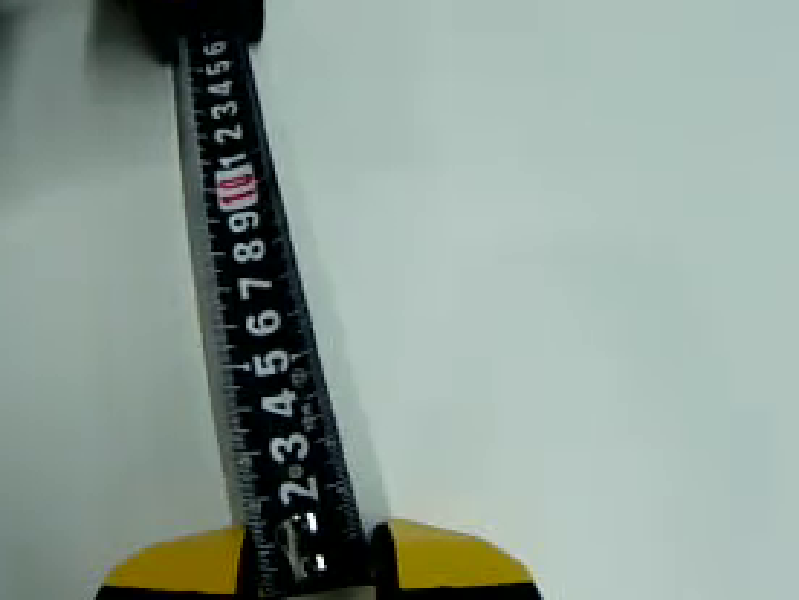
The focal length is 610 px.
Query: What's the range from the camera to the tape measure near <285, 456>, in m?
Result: 0.122 metres
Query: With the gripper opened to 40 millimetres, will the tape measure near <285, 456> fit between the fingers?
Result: yes
